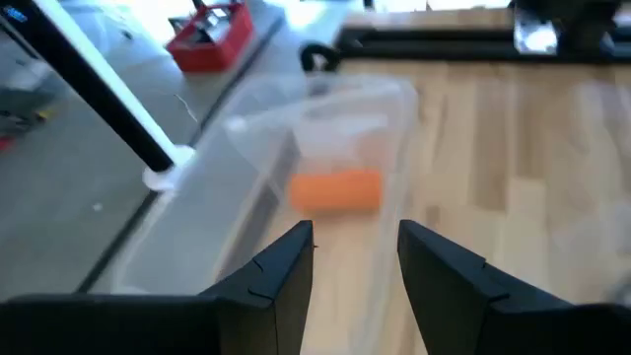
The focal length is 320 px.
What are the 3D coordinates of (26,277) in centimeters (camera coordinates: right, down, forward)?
(-124.8, 41.3, 134.9)

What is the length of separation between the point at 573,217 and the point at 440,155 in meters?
0.157

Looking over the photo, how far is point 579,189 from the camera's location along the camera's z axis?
1.156 feet

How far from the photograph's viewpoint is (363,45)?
1.912 ft

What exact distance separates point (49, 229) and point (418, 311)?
1937 mm

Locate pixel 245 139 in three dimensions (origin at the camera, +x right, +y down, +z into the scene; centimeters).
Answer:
(-8.7, -5.0, 38.3)

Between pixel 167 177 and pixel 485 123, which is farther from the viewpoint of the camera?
pixel 167 177

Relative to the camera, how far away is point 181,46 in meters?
2.123

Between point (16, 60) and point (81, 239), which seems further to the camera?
point (16, 60)

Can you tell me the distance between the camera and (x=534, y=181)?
370mm

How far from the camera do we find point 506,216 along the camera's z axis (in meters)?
0.353

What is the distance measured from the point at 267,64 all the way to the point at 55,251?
60.61 inches

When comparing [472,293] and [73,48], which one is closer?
[472,293]

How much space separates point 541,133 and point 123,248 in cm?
149.7

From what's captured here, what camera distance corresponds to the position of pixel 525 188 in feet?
1.202

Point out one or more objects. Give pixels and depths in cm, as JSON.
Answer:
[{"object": "bandage", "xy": [335, 189], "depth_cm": 38.6}]

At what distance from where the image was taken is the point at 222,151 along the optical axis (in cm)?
35.8

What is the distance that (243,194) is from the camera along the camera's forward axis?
39.3 centimetres
